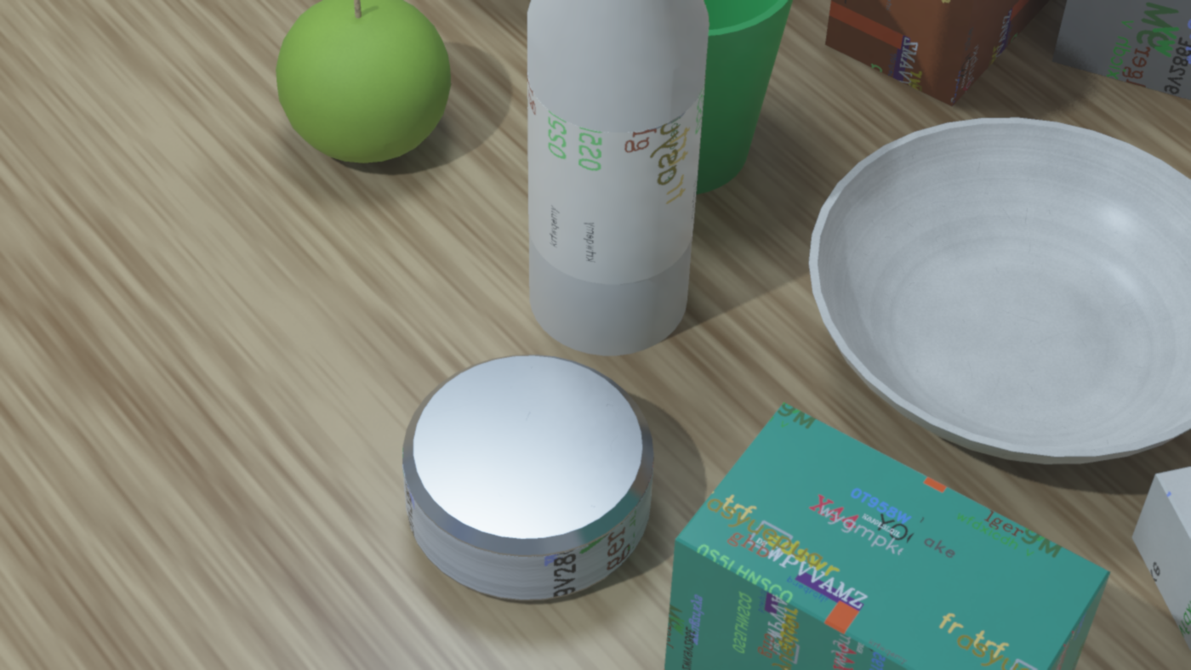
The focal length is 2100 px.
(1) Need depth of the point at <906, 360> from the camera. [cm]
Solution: 77.4
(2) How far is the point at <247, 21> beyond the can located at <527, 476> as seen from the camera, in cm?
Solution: 19.5
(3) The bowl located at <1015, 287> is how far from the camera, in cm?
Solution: 79.9
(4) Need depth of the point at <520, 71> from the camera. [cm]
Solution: 87.7
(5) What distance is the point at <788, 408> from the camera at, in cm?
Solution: 66.6
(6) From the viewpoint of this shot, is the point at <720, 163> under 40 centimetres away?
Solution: No
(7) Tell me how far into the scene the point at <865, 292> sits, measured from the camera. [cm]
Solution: 78.4
